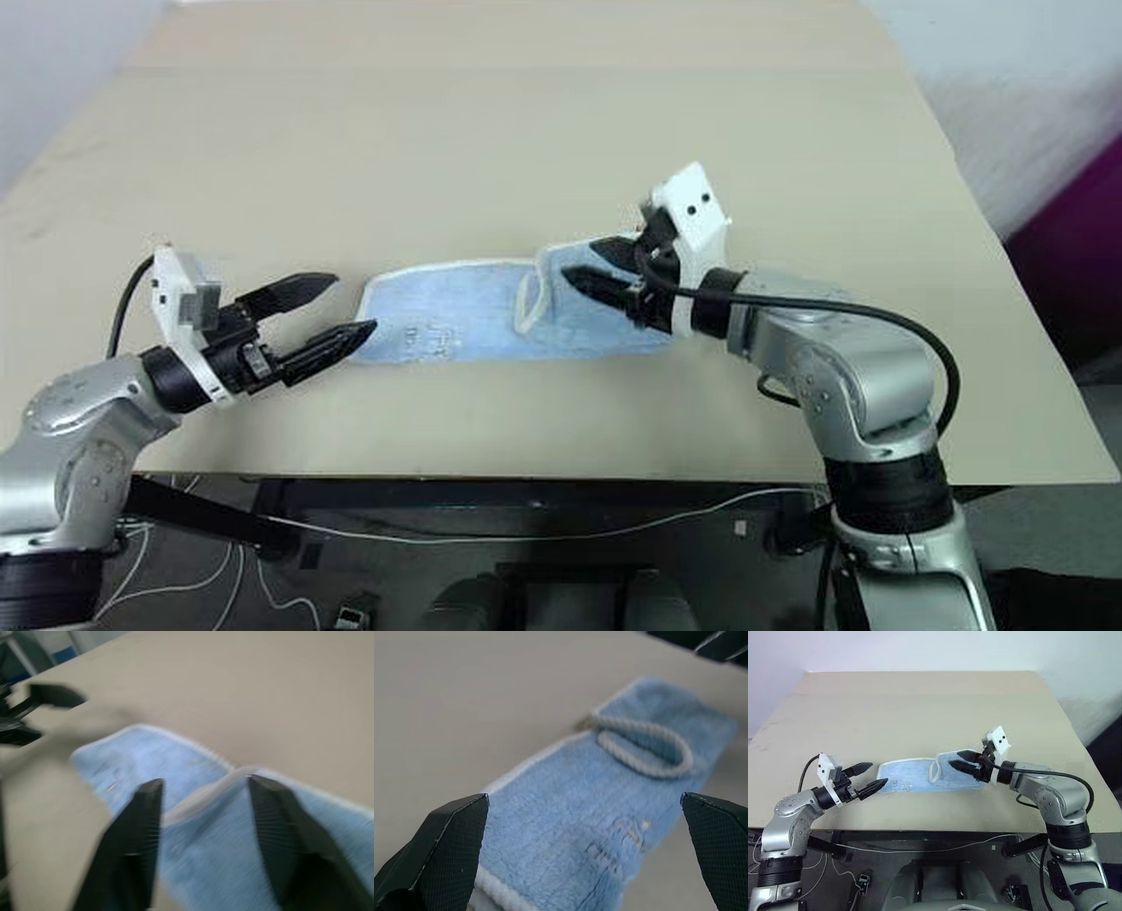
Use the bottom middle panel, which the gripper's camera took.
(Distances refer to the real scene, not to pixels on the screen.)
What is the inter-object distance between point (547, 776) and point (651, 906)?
109 millimetres

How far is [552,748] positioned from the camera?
0.24 metres

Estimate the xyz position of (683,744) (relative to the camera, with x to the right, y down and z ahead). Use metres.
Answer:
(0.103, -0.022, 0.236)

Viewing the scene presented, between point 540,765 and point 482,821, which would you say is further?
point 540,765

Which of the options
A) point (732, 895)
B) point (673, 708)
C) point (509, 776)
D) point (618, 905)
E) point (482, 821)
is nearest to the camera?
point (732, 895)

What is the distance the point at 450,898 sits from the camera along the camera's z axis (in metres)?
0.07

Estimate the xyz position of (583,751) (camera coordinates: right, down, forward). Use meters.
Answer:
(0.019, -0.016, 0.246)

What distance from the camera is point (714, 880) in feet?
0.27

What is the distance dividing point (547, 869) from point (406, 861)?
3.79 inches

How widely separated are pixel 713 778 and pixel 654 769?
0.06m

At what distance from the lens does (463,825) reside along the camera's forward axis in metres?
0.08

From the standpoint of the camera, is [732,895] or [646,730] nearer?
[732,895]

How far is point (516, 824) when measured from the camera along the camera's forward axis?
167 millimetres

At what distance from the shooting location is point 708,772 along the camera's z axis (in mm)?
249

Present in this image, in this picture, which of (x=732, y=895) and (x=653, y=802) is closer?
(x=732, y=895)

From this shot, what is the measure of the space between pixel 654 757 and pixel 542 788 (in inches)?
4.25

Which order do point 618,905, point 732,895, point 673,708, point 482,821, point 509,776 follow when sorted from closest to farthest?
1. point 732,895
2. point 482,821
3. point 618,905
4. point 509,776
5. point 673,708

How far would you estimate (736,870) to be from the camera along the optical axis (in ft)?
0.23

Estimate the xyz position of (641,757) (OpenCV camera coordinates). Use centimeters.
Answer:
(7.0, -1.1, 24.4)

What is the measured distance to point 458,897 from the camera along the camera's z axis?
0.241 feet

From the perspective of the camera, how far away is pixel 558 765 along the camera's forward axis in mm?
225

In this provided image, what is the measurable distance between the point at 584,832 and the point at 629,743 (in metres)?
0.12
